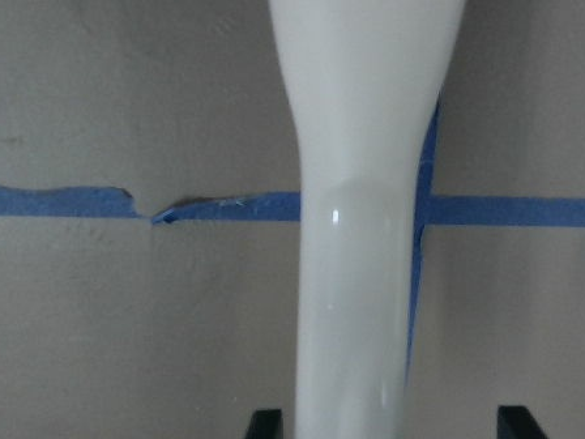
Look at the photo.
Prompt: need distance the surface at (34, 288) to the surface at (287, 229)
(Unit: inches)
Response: 3.2

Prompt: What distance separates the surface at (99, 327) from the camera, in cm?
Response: 20.4

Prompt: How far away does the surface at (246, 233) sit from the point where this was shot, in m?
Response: 0.187

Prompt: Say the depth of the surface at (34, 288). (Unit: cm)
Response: 19.7

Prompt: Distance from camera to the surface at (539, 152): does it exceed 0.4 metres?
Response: Nope.

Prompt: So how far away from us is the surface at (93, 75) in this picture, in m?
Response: 0.166

